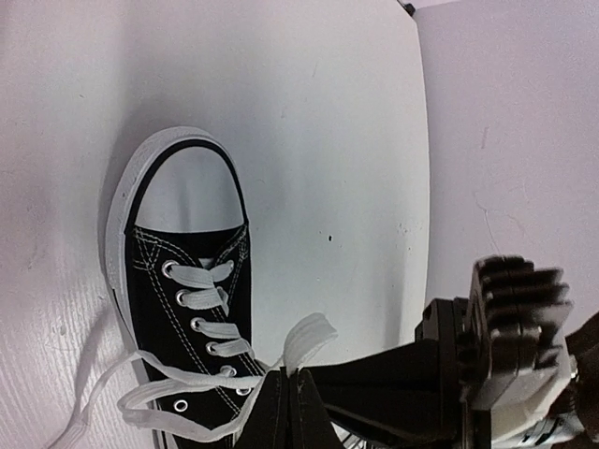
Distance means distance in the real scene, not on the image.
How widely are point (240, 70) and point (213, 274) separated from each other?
151 mm

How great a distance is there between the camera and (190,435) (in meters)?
0.151

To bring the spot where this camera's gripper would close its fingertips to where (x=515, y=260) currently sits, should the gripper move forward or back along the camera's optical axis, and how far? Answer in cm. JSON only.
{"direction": "back", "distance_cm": 2.7}

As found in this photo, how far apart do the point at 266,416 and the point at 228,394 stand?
0.122m

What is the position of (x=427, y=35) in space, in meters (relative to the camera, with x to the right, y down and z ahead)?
(0.293, -0.396, 0.567)

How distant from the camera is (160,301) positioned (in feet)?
0.479

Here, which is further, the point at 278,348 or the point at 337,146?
the point at 337,146

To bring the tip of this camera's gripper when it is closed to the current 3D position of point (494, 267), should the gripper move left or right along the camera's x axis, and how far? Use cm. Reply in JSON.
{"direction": "right", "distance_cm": 5.1}

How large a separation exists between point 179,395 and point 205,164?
0.128 meters

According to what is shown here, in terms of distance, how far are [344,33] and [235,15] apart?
170 millimetres

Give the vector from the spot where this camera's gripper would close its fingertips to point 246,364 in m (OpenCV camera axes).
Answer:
(-0.025, 0.029, 0.069)

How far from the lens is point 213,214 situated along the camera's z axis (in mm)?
163

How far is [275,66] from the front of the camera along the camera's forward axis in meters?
0.247

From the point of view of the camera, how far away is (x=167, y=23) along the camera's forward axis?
0.555 feet

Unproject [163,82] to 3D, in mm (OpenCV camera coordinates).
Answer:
(-79, -84, 174)

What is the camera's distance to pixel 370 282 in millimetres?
390

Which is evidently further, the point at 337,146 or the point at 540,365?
the point at 337,146

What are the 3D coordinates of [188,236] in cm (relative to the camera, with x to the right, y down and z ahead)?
(-5.0, 0.9, 15.1)

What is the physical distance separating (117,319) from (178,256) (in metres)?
0.061

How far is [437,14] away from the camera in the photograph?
1.784 feet

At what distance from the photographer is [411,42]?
511 millimetres

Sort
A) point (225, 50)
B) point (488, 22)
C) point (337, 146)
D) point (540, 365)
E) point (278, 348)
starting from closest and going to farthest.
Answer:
point (540, 365) < point (225, 50) < point (278, 348) < point (337, 146) < point (488, 22)

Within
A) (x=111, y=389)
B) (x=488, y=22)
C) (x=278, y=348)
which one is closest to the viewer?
(x=111, y=389)

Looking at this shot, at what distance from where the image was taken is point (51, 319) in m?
0.128

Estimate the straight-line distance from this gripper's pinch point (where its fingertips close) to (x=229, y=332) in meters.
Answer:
0.072

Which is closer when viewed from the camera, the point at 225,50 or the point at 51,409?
the point at 51,409

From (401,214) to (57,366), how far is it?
1.488 ft
